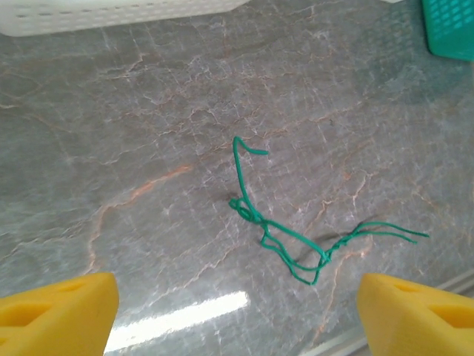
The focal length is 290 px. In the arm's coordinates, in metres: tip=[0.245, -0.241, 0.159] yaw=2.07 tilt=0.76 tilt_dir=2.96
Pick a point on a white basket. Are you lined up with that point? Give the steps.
White basket: pixel (24, 18)
Going straight down, the gripper lands at: (140, 244)
Offset right in the image ~ -0.080 m
Offset up in the image ~ 0.148 m
Image right, in the arm's axes = (cos(yaw), sin(yaw)) = (cos(2.07), sin(2.07)) = (-0.479, 0.878)
Image up, in the arm's axes = (-sin(yaw), cos(yaw)) = (-0.878, -0.479)
Move = offset right * image right + offset up * image up = -0.080 * (-0.479, 0.878) + 0.148 * (-0.878, -0.479) = (-0.092, -0.141) m
New position = tip + move = (0.245, -0.241) + (-0.092, -0.141) = (0.153, -0.382) m
Length of the move = sqrt((-0.092)**2 + (-0.141)**2) = 0.168 m
Lined up (within 0.02 m)? 0.168 >= 0.02, so no
